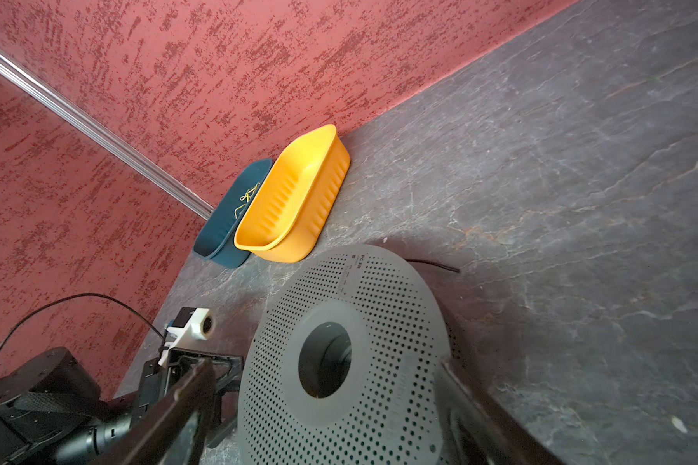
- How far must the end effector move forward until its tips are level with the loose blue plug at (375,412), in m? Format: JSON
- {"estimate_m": null}
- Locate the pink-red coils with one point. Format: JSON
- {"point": null}
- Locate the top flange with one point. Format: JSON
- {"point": [376, 306]}
